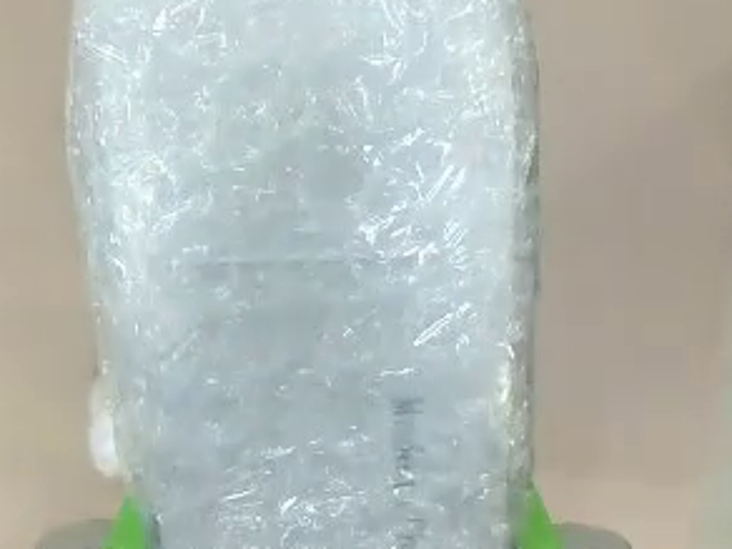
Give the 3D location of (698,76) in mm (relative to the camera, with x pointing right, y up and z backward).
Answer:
(202, 116, -515)

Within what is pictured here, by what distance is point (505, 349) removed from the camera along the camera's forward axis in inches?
3.82

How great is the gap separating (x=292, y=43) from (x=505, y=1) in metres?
0.022

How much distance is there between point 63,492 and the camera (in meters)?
0.545

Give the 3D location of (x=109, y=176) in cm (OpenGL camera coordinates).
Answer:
(-2.6, 1.0, -9.1)

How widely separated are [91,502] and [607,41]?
1.384 ft

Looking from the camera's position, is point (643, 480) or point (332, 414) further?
point (643, 480)

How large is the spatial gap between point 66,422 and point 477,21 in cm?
49.8

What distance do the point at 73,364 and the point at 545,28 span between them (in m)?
0.336

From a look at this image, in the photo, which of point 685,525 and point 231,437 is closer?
point 231,437

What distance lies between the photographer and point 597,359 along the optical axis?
565 millimetres

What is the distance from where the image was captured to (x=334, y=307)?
94 millimetres

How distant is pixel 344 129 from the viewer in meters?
0.088

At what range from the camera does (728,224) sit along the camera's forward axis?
1.803 ft

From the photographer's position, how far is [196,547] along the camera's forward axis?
105mm

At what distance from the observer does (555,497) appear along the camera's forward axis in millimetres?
594

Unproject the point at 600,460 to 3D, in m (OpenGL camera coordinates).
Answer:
(0.158, -0.125, -0.591)

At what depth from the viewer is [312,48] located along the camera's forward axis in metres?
0.086

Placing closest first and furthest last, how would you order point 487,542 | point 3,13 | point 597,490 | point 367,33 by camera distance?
1. point 367,33
2. point 487,542
3. point 3,13
4. point 597,490

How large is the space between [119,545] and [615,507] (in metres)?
0.552

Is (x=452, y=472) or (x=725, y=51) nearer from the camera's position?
(x=452, y=472)

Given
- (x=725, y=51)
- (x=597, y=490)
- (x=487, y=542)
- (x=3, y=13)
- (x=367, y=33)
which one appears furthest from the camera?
(x=597, y=490)

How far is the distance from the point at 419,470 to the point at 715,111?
0.486 metres
